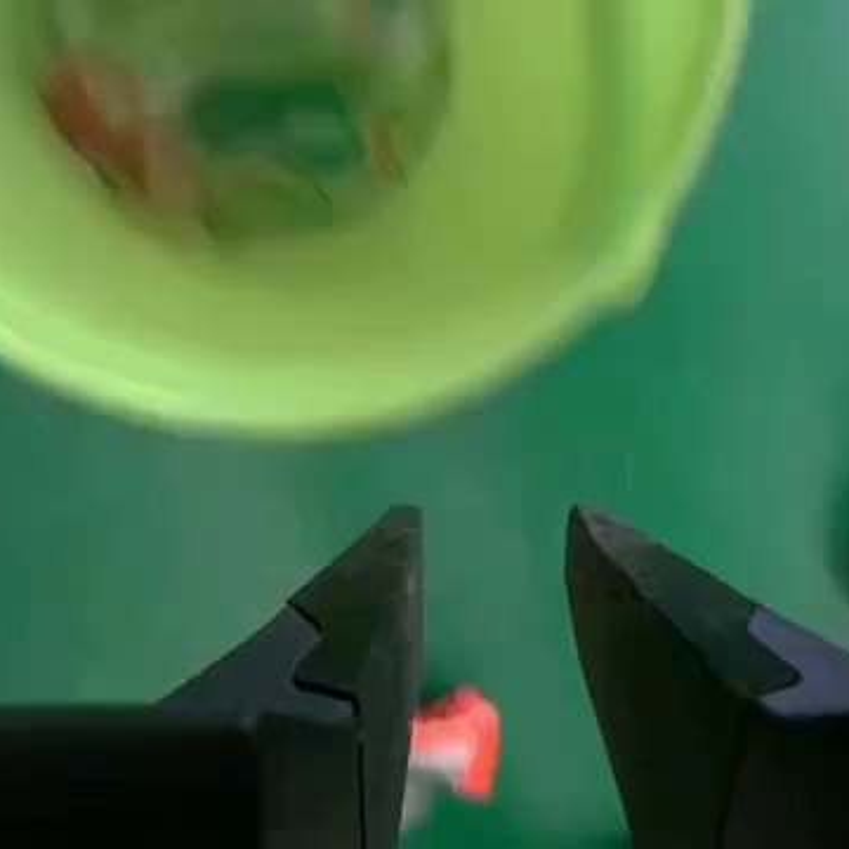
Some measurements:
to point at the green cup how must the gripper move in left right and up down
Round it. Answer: The horizontal and vertical correction to target the green cup is 3 centimeters left and 2 centimeters up.
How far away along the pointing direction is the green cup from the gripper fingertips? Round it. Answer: The forward distance from the fingertips along the gripper's axis to the green cup is 5 centimeters.
